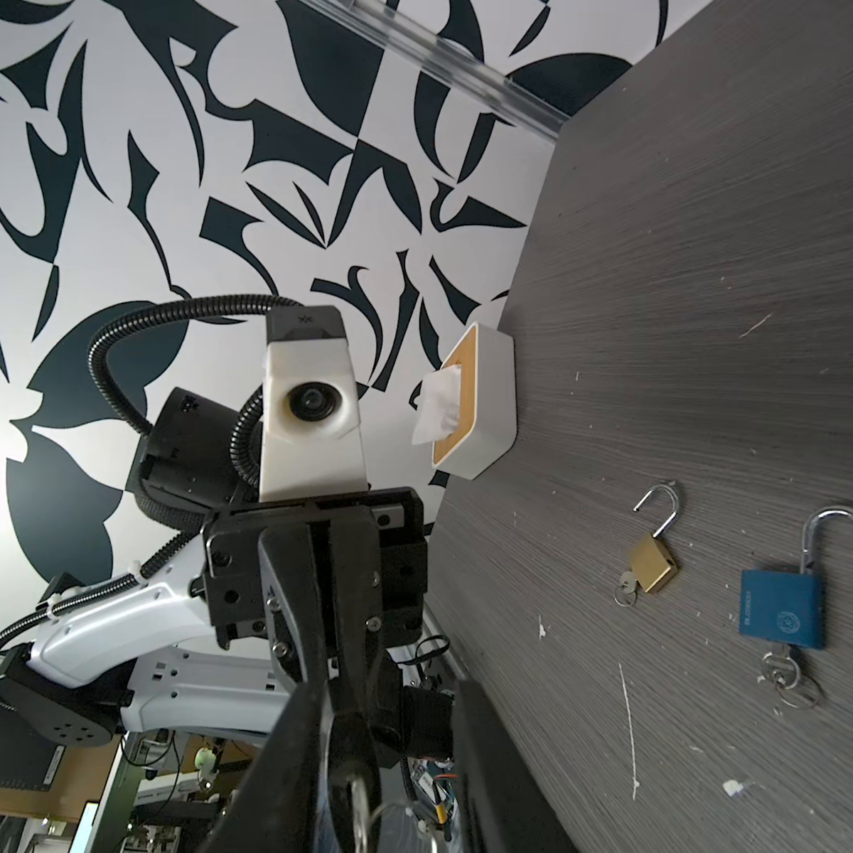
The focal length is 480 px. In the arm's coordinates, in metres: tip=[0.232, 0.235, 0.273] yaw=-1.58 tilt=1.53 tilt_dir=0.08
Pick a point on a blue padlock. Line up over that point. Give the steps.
Blue padlock: pixel (782, 610)
Going straight down, the gripper lands: right of the image
Error right in the image ≈ -0.022 m
Error up in the image ≈ 0.112 m
Image right, in the arm's axes = (cos(yaw), sin(yaw)) = (cos(-1.58), sin(-1.58)) = (-0.009, -1.000)
Image up, in the arm's axes = (-sin(yaw), cos(yaw)) = (1.000, -0.009)
Move = error right · image right + error up · image up = -0.022 · (-0.009, -1.000) + 0.112 · (1.000, -0.009) = (0.112, 0.021) m
Target = tip + move = (0.232, 0.235) + (0.112, 0.021) = (0.344, 0.256) m
Length of the move = √(0.112² + 0.021²) = 0.114 m
Lined up already (within 0.02 m)? 0.114 ≥ 0.02, so no
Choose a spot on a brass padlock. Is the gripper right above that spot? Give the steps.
Brass padlock: pixel (652, 566)
Going straight down, the gripper lands: right of the image
Error right in the image ≈ -0.075 m
Error up in the image ≈ 0.187 m
Image right, in the arm's axes = (cos(yaw), sin(yaw)) = (cos(-1.58), sin(-1.58)) = (-0.009, -1.000)
Image up, in the arm's axes = (-sin(yaw), cos(yaw)) = (1.000, -0.009)
Move = error right · image right + error up · image up = -0.075 · (-0.009, -1.000) + 0.187 · (1.000, -0.009) = (0.188, 0.073) m
Target = tip + move = (0.232, 0.235) + (0.188, 0.073) = (0.420, 0.308) m
Length of the move = √(0.188² + 0.073²) = 0.202 m
Lined up (within 0.02 m)? 0.202 ≥ 0.02, so no
